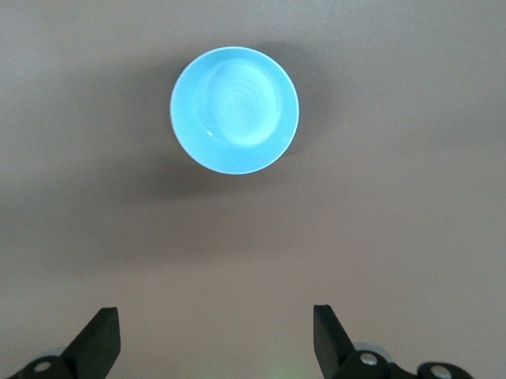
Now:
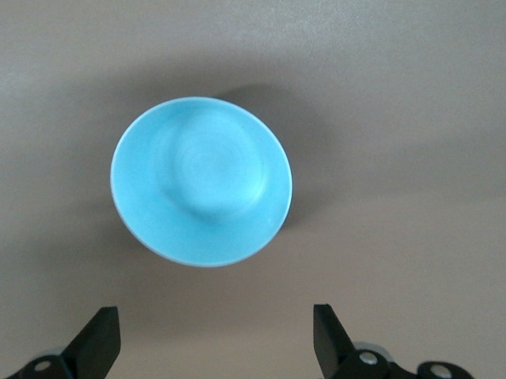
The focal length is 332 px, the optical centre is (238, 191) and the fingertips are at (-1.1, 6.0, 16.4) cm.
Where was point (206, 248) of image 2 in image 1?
[232, 161]
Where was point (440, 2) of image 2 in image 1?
out of view
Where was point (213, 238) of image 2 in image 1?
[238, 155]
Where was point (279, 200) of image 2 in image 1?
[288, 128]
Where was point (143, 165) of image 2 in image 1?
[191, 99]
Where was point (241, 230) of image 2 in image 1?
[259, 150]
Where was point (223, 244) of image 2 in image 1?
[245, 158]
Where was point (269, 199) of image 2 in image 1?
[281, 128]
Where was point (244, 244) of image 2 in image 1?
[260, 159]
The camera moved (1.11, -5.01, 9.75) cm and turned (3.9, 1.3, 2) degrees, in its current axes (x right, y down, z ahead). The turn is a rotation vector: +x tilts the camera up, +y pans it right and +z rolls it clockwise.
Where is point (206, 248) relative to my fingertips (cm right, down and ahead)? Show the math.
Match in image 1: (232, 161)
Lens distortion: small
With the camera's turn undone = (232, 161) rotated by (-3.9, -1.3, -2) degrees = (224, 184)
Parallax in y = 184 - 248 = -64 px
Pixels from centre = 184 - 191 = -7 px
Depth = (focal length · move down - pixels from centre · move ahead) / parallax = (332 · (-5.01) - (-7) · 9.75) / (-64) = (-1663.32 - (-68.25)) / (-64) = -1595.07 / (-64) = 24.9 cm
Right of the camera = (x - centre x) · depth / focal length = (206 - 238) · 24.9 / 332 = -2.4 cm
Down from the camera = (y - centre y) · depth / focal length = (248 - 191) · 24.9 / 332 = 4.3 cm
From the fingertips = (right, down, depth) - fingertips = (-2.4, 4.3, 24.9) - (-1.1, 6.0, 16.4) = (-1.3, -1.7, 8.5) cm
Between the fingers? no
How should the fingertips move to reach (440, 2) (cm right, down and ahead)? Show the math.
Match in image 1: out of view, so can't triangulate
Depth ≈ 21.0 cm
Right of the camera ≈ 13.0 cm
Down from the camera ≈ -12.2 cm
From the fingertips = (right, down, depth) - fingertips = (13.0, -12.2, 21.0) - (-1.1, 6.0, 16.4) = (14.1, -18.2, 4.6) cm
Between the fingers? no
